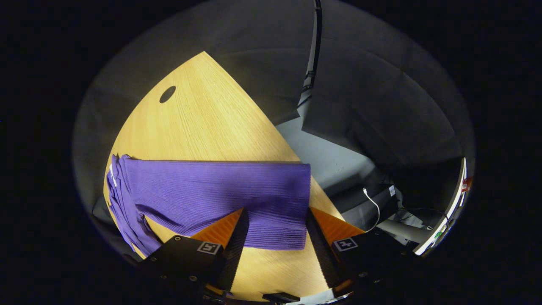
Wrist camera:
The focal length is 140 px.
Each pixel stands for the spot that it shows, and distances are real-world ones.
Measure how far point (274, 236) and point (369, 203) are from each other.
489 mm.
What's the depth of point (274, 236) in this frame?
134 mm.
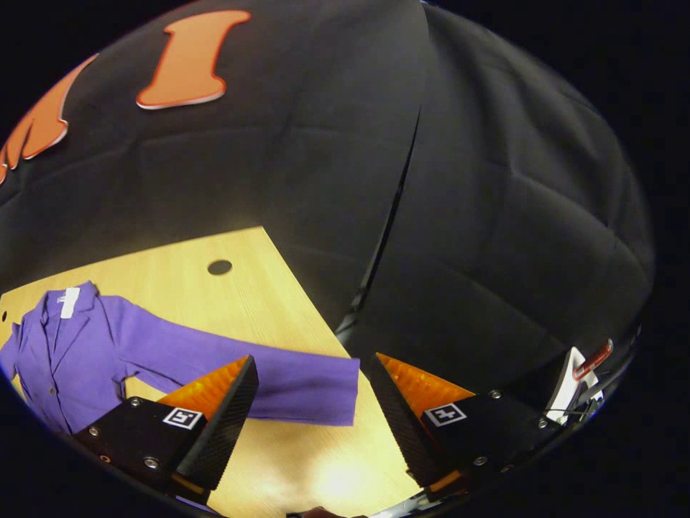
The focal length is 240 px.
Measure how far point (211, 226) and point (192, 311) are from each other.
273 mm.
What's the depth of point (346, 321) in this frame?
1136 mm.
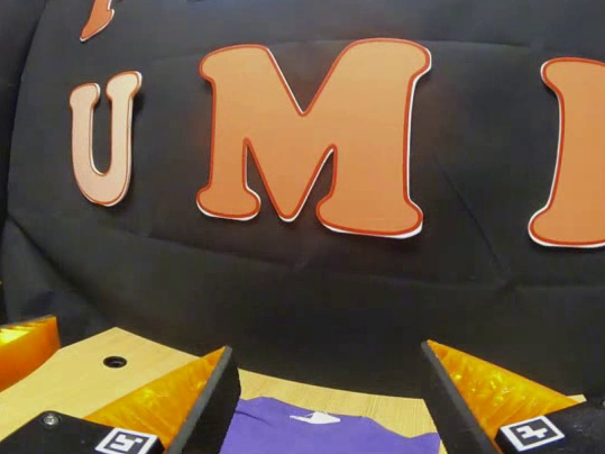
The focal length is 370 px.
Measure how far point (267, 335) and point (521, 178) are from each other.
526 mm.
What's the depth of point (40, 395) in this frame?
476 mm.
